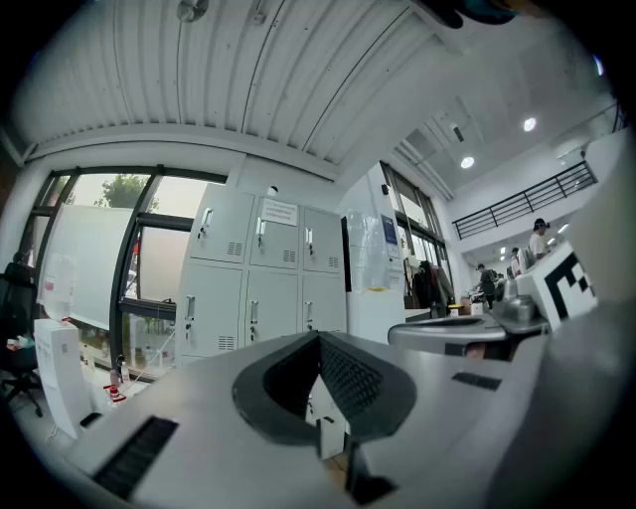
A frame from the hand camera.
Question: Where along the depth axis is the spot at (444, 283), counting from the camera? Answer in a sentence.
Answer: The depth is 2.01 metres.

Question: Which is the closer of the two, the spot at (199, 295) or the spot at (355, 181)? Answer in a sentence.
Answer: Pretty sure it's the spot at (199, 295).

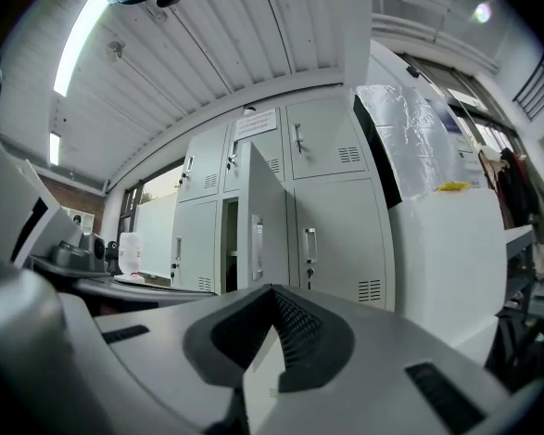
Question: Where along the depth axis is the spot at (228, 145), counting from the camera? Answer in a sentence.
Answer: The depth is 0.63 metres.

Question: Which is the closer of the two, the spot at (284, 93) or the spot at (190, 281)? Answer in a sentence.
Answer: Pretty sure it's the spot at (190, 281).

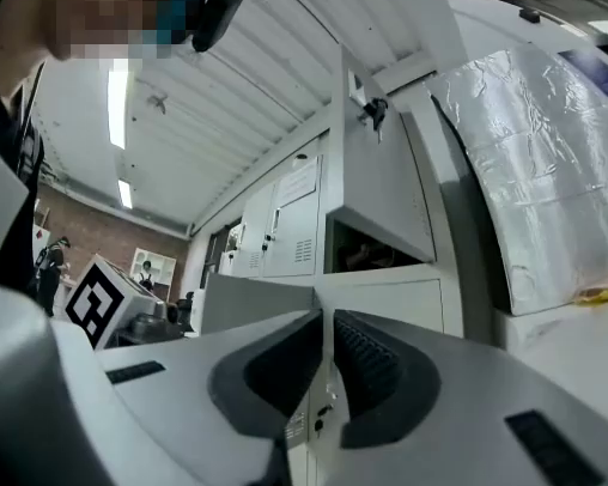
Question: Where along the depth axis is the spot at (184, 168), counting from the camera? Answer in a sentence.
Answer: The depth is 2.38 metres.

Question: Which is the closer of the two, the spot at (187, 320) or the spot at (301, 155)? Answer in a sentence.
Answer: Pretty sure it's the spot at (301, 155).

